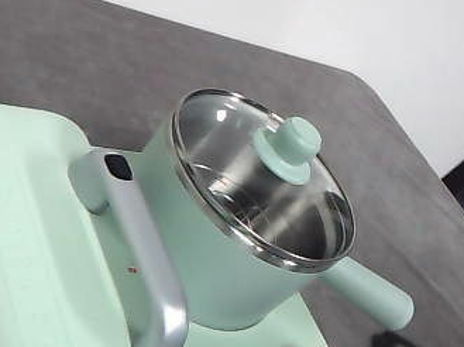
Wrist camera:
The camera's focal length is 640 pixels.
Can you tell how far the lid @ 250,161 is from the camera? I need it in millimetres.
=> 436
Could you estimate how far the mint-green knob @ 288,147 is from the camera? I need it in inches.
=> 16.6
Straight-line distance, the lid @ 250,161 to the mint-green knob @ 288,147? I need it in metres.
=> 0.028
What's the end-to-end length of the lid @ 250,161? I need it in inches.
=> 6.0
